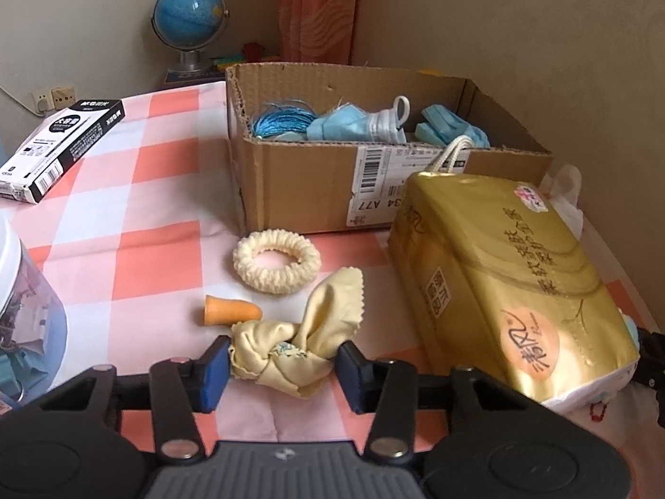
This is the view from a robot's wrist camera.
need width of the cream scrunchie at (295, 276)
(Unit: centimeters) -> 4.8 cm.
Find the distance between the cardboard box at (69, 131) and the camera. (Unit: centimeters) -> 28.4 cm.
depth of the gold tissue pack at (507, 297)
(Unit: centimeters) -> 12.1 cm.
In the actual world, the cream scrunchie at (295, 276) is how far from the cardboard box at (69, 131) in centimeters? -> 27.0 cm.
